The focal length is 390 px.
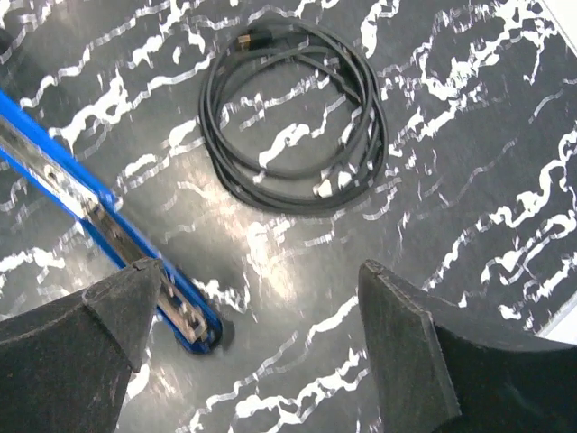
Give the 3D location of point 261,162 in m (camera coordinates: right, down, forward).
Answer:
(-0.022, -0.044, 0.325)

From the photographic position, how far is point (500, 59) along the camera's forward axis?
1.255 ft

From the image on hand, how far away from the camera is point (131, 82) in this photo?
30.5 cm

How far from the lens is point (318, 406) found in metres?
0.323

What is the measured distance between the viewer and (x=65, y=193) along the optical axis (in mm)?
266

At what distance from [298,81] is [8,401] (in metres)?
0.315

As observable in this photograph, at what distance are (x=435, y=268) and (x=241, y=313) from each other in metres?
0.177

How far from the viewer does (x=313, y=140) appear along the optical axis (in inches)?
13.22

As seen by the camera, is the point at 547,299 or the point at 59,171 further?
the point at 547,299

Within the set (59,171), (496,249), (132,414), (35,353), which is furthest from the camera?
(496,249)

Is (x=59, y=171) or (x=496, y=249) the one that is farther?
(x=496, y=249)

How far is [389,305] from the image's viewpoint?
10.8cm

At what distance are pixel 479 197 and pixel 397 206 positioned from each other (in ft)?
0.276

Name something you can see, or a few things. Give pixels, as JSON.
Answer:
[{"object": "coiled black cable", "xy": [295, 117]}]

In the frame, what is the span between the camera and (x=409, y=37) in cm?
36.3

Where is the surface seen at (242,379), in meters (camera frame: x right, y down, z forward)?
(-0.037, 0.130, 0.310)

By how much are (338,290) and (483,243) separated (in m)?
0.147

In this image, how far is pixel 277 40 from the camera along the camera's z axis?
0.333m
